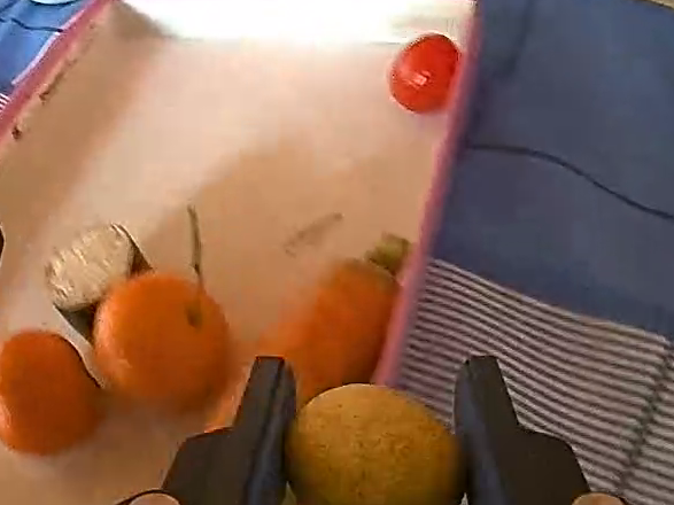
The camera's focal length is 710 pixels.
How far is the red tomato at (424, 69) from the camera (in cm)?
26.0
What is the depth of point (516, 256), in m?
0.22
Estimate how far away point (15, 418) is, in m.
0.17
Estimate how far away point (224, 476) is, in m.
0.09
